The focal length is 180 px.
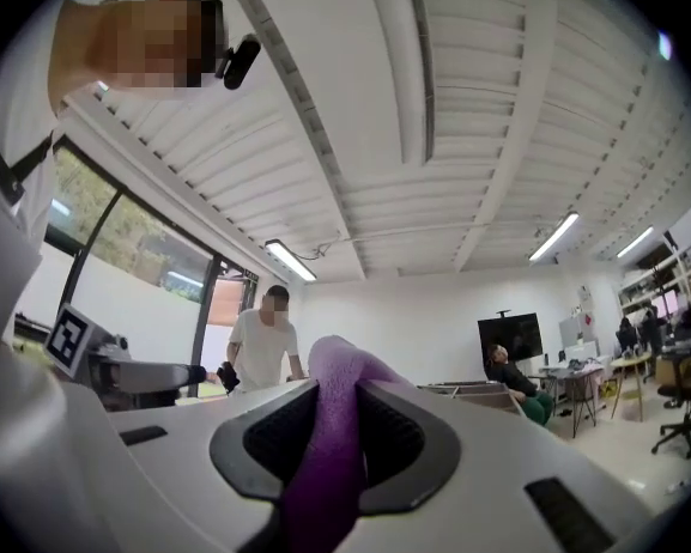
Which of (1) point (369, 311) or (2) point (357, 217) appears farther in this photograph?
(1) point (369, 311)

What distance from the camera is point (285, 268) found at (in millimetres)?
3674

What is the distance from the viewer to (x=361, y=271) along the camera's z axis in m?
3.255

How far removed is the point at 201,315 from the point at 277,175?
82.86 inches

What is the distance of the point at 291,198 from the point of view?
78.23 inches

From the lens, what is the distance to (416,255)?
3.131 m

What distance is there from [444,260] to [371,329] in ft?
6.396

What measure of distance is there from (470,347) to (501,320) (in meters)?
0.760

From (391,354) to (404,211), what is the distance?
2.394m

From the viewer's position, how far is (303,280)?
3.963 meters

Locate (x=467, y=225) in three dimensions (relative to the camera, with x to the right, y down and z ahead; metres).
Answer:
(1.681, -0.712, 2.185)

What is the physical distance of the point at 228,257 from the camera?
264.4cm

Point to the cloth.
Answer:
(327, 456)

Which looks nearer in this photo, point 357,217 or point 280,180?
point 280,180

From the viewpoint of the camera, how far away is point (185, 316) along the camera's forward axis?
6.132 feet

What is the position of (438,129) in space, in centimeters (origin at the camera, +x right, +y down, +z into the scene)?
(81.5, -127.7, 122.9)

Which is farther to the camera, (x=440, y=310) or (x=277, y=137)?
(x=440, y=310)

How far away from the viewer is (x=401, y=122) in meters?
0.984
